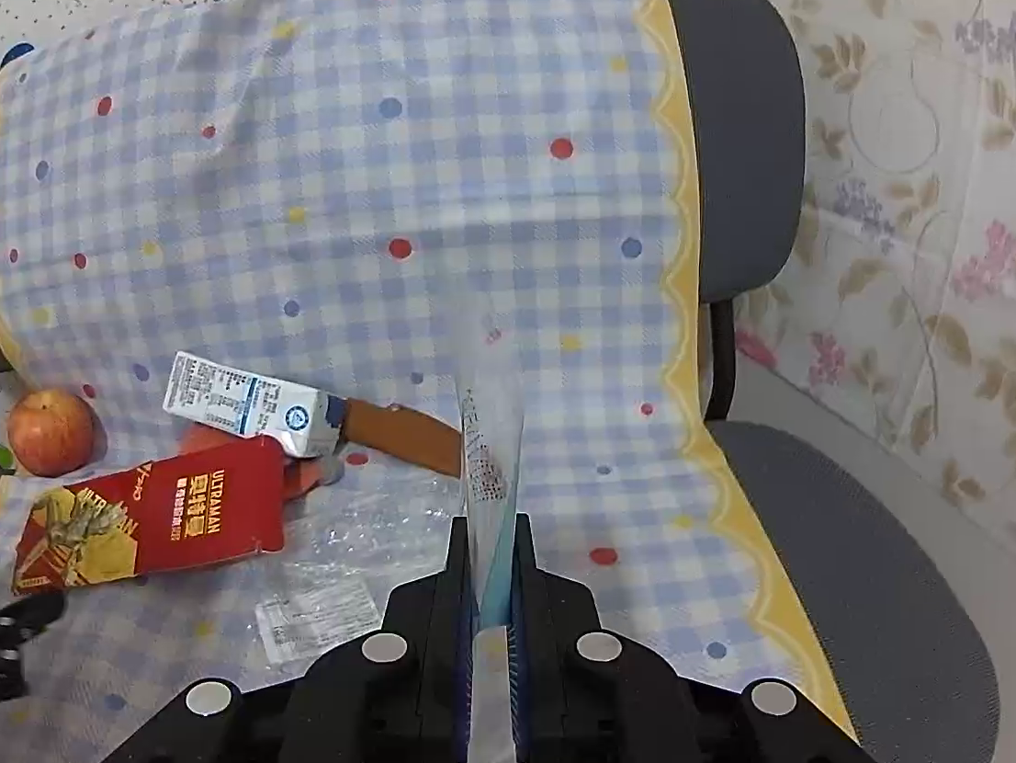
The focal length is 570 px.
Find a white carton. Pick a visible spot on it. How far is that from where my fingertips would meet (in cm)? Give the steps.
Where the fingertips would meet: at (491, 553), depth ≈ 12.9 cm
White carton: at (222, 397), depth ≈ 32.0 cm
Forward = object depth − fingertip depth = 32.0 − 12.9 = 19.1 cm
Right of the fingertips ≈ -16.2 cm
Down from the fingertips ≈ -3.6 cm
Distance = √(forward² + right² + down²) = √(19.1² + (-16.2)² + (-3.6)²) = 25.3 cm
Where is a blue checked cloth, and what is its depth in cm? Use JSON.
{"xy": [268, 182], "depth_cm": 34.6}
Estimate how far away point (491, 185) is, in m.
0.361
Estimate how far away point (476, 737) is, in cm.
20.5
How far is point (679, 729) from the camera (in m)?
0.060
